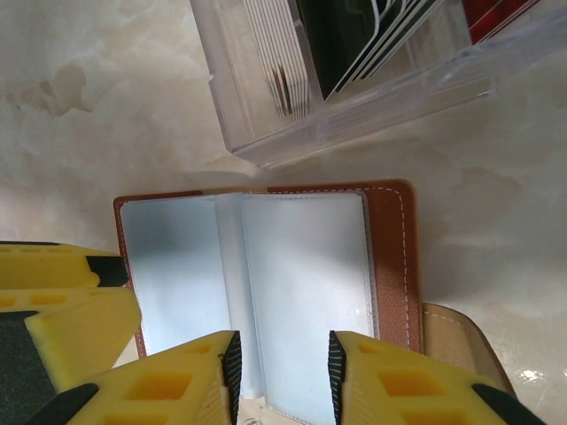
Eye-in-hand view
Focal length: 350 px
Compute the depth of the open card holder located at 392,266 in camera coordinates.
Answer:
11.1 centimetres.
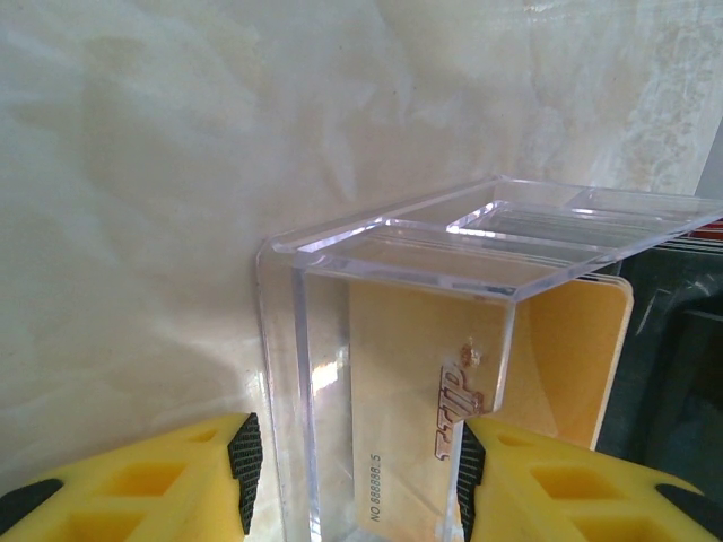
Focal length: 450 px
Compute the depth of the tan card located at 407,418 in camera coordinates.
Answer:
10.4 centimetres.
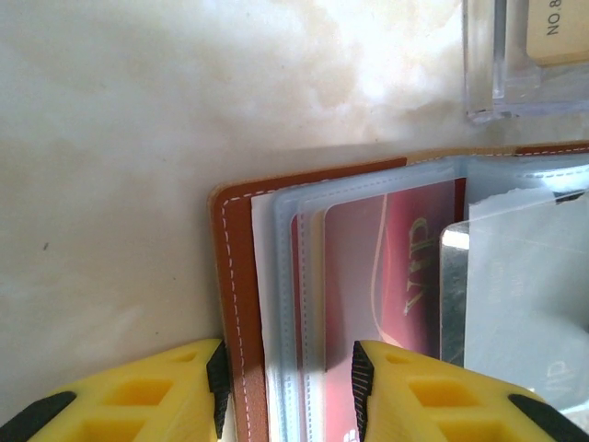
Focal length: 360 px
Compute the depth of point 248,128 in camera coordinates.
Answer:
8.1 centimetres.
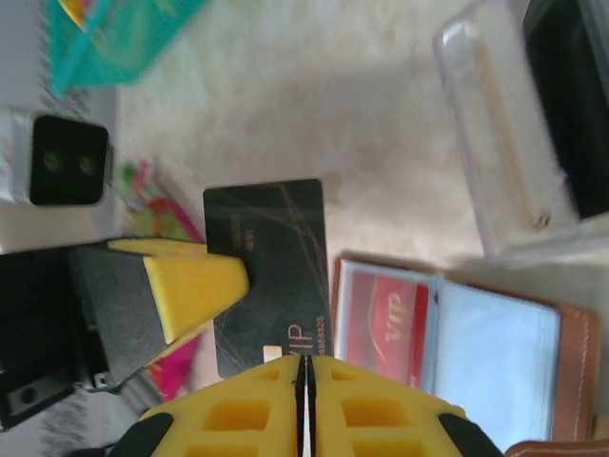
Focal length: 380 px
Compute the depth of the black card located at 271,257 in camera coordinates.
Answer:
15.5 centimetres.
